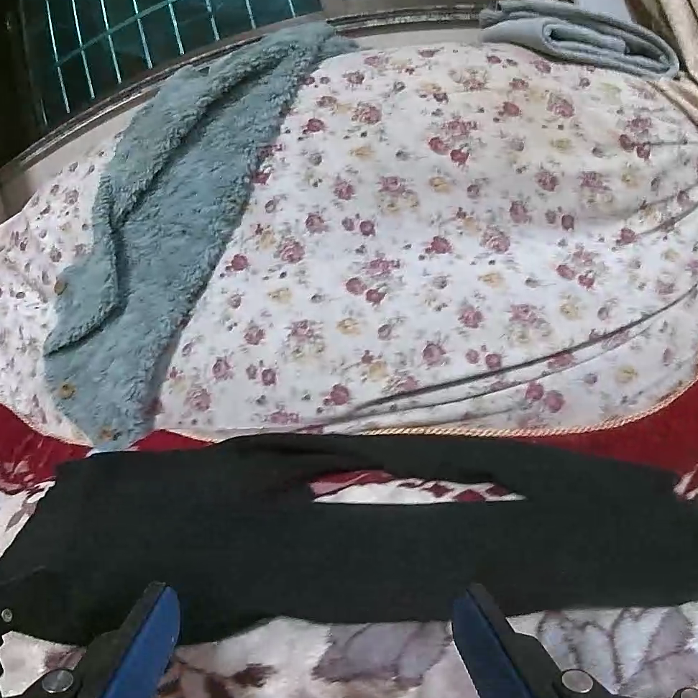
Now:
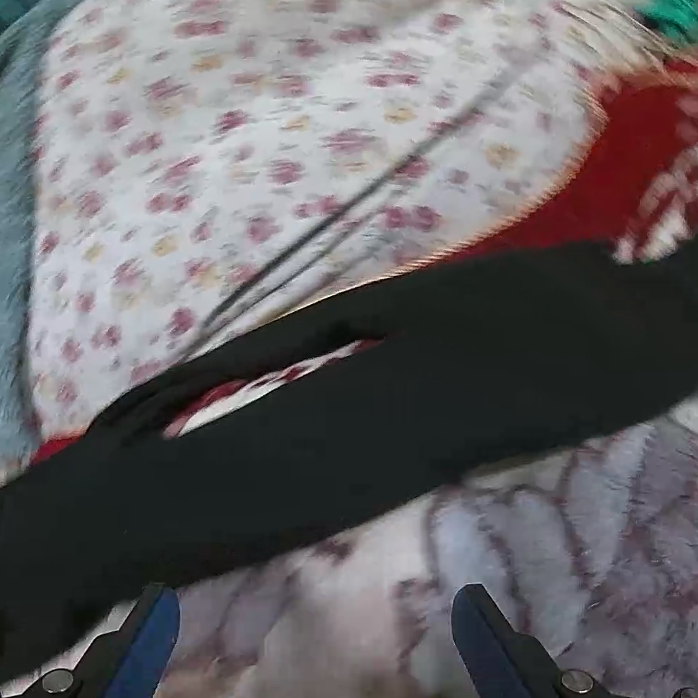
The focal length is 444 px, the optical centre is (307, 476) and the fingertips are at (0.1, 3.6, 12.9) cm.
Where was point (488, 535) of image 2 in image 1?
[568, 644]
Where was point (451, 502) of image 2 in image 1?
[551, 621]
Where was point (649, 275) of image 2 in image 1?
[688, 506]
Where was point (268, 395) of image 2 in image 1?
[427, 505]
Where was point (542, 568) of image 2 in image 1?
[597, 668]
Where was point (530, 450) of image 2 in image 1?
[598, 602]
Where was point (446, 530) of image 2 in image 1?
[548, 635]
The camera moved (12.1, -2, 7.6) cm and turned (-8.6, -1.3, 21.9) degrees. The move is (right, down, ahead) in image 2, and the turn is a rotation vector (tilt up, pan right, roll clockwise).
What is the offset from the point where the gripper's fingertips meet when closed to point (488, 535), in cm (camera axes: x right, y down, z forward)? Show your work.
Same point in image 1: (568, 644)
Lens distortion: too large to triangulate
Depth ~ 15.3 cm
Right of the camera ~ 6.7 cm
Down from the camera ~ 2.2 cm
Offset = (right, down, depth) - fingertips = (6.7, 2.2, 15.3) - (0.1, 3.6, 12.9) = (6.6, -1.4, 2.4) cm
Would closing now pinch that exact spot? no
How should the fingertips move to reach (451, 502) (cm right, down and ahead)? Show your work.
Same point in image 1: (551, 621)
Lens distortion: too large to triangulate
Depth ~ 16.6 cm
Right of the camera ~ 5.6 cm
Down from the camera ~ 1.0 cm
Offset = (right, down, depth) - fingertips = (5.6, 1.0, 16.6) - (0.1, 3.6, 12.9) = (5.5, -2.6, 3.7) cm
Would closing now pinch that exact spot? no
